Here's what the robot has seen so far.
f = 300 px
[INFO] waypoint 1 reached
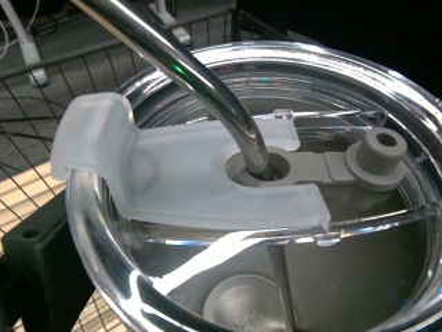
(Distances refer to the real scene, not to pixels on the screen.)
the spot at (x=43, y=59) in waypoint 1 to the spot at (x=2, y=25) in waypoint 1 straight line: 0.23m
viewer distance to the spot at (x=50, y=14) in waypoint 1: 1.70m
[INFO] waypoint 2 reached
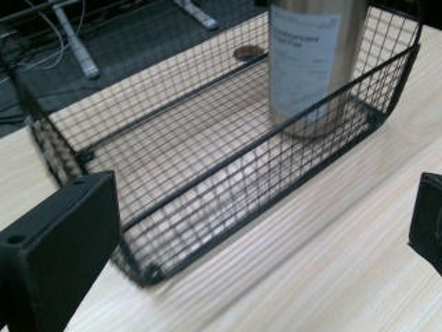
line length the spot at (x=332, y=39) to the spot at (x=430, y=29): 0.34m
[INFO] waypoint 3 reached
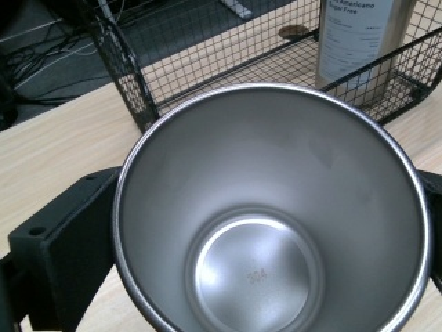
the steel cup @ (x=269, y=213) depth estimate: 0.12m
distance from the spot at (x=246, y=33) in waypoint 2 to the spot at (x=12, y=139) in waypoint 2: 0.39m
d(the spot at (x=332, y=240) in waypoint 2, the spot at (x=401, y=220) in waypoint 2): 0.07m
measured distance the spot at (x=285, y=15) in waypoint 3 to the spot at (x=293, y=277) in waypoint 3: 0.53m
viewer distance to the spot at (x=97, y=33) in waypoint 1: 1.65m
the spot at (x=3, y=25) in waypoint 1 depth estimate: 1.59m
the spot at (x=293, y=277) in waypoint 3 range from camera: 0.11m
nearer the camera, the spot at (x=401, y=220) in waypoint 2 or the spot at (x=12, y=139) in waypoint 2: the spot at (x=401, y=220) in waypoint 2
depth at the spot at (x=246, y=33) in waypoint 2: 0.51m
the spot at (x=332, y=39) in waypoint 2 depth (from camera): 0.24m
